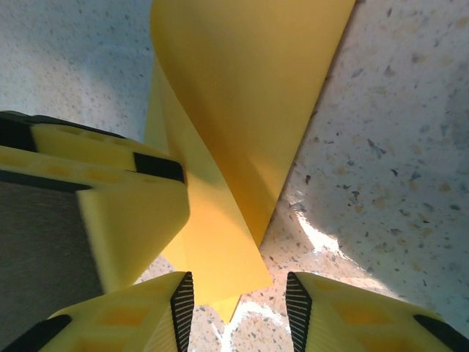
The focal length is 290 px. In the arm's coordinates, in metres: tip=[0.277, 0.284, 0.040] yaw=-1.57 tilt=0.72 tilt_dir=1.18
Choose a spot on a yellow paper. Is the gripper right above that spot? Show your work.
Yellow paper: pixel (245, 62)
Spot straight below the gripper: (290, 249)
Error right in the picture ≈ -0.020 m
Error up in the picture ≈ 0.075 m
Picture right, in the arm's axes = (cos(yaw), sin(yaw)) = (cos(-1.57), sin(-1.57)) = (0.001, -1.000)
Picture up, in the arm's axes = (-sin(yaw), cos(yaw)) = (1.000, 0.001)
Move = error right × picture right + error up × picture up = -0.020 × (0.001, -1.000) + 0.075 × (1.000, 0.001) = (0.075, 0.020) m
Goal = tip + move = (0.277, 0.284) + (0.075, 0.020) = (0.352, 0.304) m
Distance to move = √(0.075² + 0.020²) = 0.078 m
Lined up (within 0.02 m)? 0.078 ≥ 0.02, so no
